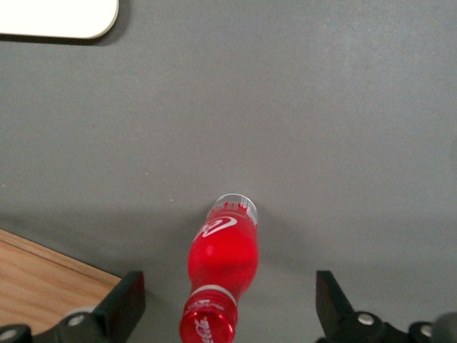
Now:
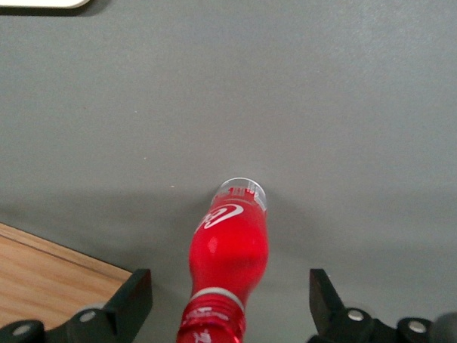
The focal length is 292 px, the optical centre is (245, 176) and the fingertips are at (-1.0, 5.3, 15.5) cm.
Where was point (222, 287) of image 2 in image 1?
[218, 285]
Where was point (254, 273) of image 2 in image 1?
[247, 276]
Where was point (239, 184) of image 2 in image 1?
[233, 200]
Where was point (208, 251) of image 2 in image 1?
[206, 255]
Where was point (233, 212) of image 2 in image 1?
[227, 223]
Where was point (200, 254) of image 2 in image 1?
[199, 258]
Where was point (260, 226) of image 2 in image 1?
[252, 236]
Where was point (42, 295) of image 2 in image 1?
[45, 298]
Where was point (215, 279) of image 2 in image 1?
[212, 279]
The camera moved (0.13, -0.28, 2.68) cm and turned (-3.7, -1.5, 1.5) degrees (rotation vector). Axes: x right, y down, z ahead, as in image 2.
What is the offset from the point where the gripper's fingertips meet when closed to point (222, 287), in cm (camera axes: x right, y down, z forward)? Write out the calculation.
Match in image 1: (218, 285)
Lens distortion: small
With the camera's turn undone = (218, 285) rotated by (3.7, 1.5, -1.5) degrees = (229, 264)
Disparity in y = 264 − 287 = -23 px
Pixels from centre = 264 − 176 = 88 px
Depth = (focal length × move down − pixels from centre × move ahead) ÷ disparity = (292 × (-0.28) − 88 × 2.68) ÷ (-23) = (-81.76 − 235.84) ÷ (-23) = -317.6 ÷ (-23) = 13.8 cm
Right of the camera = (x − centre x) × depth ÷ focal length = (222 − 245) × 13.8 ÷ 292 = -1.1 cm
Down from the camera = (y − centre y) × depth ÷ focal length = (287 − 176) × 13.8 ÷ 292 = 5.2 cm
Offset = (right, down, depth) − fingertips = (-1.1, 5.2, 13.8) − (-1.0, 5.3, 15.5) = (-0.1, -0.1, -1.7) cm
Between the fingers? yes
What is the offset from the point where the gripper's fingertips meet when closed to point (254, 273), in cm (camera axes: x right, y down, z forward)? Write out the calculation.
Match in image 1: (247, 276)
Lens distortion: small
With the camera's turn undone = (247, 276) rotated by (3.7, 1.5, -1.5) degrees = (257, 255)
Disparity in y = 255 − 273 = -18 px
Pixels from centre = 255 − 176 = 79 px
Depth = (focal length × move down − pixels from centre × move ahead) ÷ disparity = (292 × (-0.28) − 79 × 2.68) ÷ (-18) = (-81.76 − 211.72) ÷ (-18) = -293.48 ÷ (-18) = 16.3 cm
Right of the camera = (x − centre x) × depth ÷ focal length = (254 − 245) × 16.3 ÷ 292 = 0.5 cm
Down from the camera = (y − centre y) × depth ÷ focal length = (273 − 176) × 16.3 ÷ 292 = 5.4 cm
Offset = (right, down, depth) − fingertips = (0.5, 5.4, 16.3) − (-1.0, 5.3, 15.5) = (1.5, 0.1, 0.8) cm
Between the fingers? maybe
